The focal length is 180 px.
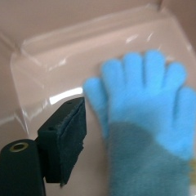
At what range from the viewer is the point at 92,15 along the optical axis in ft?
0.602

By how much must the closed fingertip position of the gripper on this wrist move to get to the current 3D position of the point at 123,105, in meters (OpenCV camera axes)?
(-0.007, -0.001, 0.038)

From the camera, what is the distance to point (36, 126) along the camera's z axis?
17.0 cm

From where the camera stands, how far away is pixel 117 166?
11.5cm

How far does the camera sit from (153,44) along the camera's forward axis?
0.178 meters

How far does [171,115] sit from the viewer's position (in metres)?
0.141

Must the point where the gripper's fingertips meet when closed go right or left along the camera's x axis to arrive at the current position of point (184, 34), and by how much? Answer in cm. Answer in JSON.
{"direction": "right", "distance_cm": 6.4}

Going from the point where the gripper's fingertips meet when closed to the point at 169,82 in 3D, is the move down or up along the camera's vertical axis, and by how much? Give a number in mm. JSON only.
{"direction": "up", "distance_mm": 22}

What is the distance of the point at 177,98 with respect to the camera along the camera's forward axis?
0.151 m

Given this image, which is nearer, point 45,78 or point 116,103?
point 116,103

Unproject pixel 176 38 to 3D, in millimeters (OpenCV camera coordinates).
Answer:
(84, -64, 177)

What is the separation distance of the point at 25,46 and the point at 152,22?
0.131 meters

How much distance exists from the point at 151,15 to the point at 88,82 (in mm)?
100

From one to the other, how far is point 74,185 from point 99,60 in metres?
0.116

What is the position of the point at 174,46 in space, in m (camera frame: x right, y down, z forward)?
(0.080, -0.055, 0.175)

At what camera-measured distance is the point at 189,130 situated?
130 mm

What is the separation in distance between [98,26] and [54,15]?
0.043m

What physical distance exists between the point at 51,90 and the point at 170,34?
0.441 feet

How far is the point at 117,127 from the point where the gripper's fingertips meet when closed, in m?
0.033

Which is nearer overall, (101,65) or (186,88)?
(186,88)

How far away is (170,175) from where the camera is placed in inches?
4.70

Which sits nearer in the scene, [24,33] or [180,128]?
[180,128]

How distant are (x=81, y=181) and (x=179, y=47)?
0.527 feet

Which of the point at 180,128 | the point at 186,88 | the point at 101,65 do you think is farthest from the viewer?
the point at 101,65

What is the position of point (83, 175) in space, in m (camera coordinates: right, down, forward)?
(-0.012, 0.066, 0.156)

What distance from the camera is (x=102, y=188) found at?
0.151 m

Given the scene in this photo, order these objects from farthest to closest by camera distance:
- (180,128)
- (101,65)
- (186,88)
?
(101,65) > (186,88) > (180,128)
